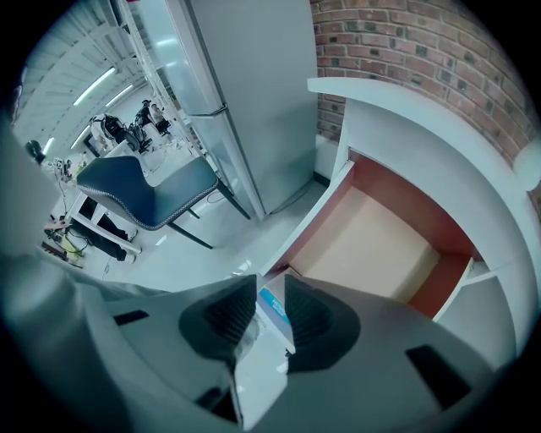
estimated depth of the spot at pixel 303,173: 84 centimeters
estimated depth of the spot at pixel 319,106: 57 centimeters
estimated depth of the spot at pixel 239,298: 8 centimeters
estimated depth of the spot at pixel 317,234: 27 centimeters
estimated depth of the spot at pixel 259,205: 73 centimeters
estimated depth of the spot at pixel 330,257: 25 centimeters
